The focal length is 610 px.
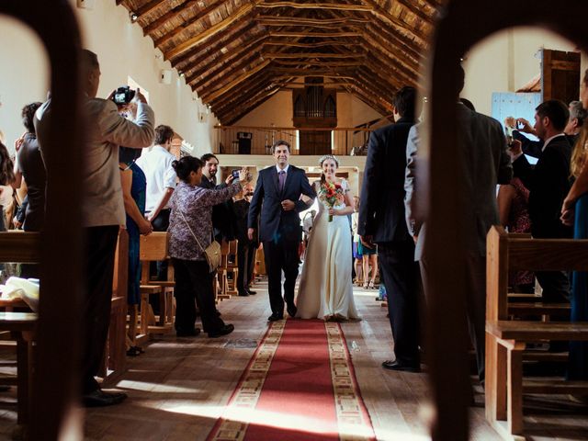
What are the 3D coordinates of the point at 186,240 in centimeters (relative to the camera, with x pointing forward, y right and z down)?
(448, -78, 14)

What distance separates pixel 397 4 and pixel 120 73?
5768 millimetres

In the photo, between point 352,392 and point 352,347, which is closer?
point 352,392

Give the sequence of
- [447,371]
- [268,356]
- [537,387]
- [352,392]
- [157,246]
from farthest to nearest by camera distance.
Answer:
[157,246], [268,356], [352,392], [537,387], [447,371]

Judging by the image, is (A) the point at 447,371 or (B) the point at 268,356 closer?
(A) the point at 447,371

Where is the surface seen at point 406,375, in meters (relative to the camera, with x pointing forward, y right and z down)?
(3.14, 0.58, 0.79)

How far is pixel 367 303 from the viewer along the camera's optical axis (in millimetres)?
7480

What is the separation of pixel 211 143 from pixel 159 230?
50.2 ft

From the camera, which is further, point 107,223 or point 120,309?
point 120,309

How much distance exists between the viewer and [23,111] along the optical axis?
3.21 meters

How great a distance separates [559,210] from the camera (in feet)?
11.2

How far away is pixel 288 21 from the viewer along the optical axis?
48.6 ft

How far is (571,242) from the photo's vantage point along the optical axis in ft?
6.89

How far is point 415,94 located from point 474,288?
1229 millimetres

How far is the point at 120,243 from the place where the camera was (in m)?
3.09

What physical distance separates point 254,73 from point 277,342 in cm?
1640

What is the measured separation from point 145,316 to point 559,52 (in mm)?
4542

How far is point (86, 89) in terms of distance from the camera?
7.74ft

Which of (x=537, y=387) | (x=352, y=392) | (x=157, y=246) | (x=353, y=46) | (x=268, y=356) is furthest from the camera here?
(x=353, y=46)

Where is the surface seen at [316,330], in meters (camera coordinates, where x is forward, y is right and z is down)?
(4.89, 0.18, 0.88)

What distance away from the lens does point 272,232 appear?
5500mm

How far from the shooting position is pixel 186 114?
14.9m

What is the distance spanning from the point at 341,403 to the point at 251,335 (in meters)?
2.11
